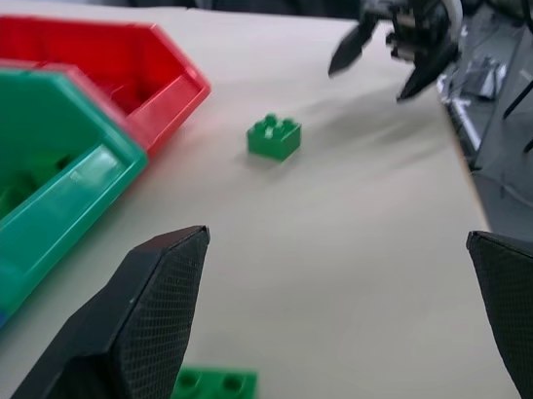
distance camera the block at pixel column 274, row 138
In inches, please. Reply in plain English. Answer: The distance between the lens and the block at pixel column 274, row 138 is 11.7 inches.
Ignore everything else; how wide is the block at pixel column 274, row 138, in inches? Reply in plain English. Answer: A gripper closing on the block at pixel column 274, row 138 needs an opening of about 1.6 inches.
